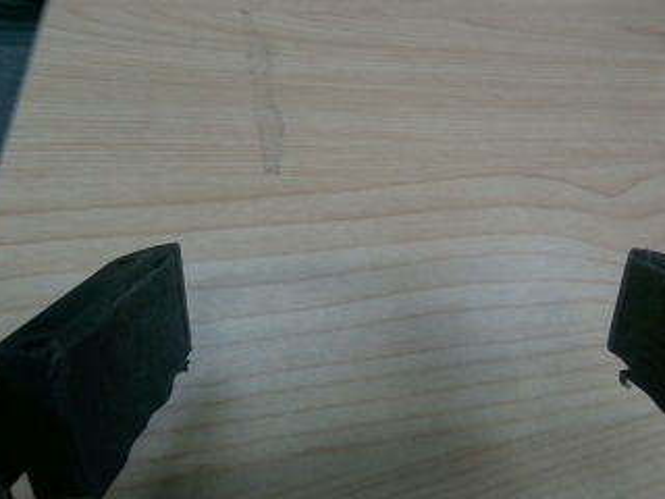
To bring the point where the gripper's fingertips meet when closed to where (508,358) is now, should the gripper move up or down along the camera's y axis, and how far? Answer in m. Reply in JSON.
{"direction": "down", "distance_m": 0.023}

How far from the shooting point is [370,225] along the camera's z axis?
144mm

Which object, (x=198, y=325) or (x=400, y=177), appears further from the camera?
(x=400, y=177)

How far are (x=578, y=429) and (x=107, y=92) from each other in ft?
0.611

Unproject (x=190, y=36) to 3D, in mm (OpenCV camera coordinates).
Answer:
(-58, -88, 189)

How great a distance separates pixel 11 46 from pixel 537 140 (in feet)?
5.134

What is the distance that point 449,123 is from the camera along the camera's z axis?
0.572 ft

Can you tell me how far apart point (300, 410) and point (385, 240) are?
58 millimetres

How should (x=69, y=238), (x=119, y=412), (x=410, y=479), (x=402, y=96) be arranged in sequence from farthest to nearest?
(x=402, y=96) → (x=69, y=238) → (x=410, y=479) → (x=119, y=412)

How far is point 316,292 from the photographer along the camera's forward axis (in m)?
0.130

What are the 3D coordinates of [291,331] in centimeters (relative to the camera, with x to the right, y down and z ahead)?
(-1.1, 2.2, 12.3)

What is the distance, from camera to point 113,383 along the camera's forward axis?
69 mm

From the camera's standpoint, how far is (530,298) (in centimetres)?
13.4

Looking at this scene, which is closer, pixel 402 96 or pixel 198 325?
pixel 198 325

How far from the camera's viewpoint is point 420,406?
11.4 centimetres

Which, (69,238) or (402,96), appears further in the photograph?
(402,96)

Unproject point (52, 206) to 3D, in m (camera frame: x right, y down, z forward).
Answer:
(-0.083, -0.013, 0.138)

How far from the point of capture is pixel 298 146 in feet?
0.526

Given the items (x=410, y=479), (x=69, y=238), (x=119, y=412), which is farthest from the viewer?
(x=69, y=238)

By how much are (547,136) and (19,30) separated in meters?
1.624

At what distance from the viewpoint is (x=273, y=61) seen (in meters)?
0.185

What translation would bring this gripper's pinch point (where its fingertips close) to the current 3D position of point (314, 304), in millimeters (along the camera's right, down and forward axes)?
(-21, 8, 15)

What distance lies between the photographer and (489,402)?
4.57 inches

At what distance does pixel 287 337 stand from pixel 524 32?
0.194 meters

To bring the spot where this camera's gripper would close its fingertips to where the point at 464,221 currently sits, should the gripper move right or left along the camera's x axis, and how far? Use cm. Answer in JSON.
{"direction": "right", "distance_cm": 2.8}

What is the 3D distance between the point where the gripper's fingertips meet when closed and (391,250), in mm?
28

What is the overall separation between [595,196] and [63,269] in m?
0.176
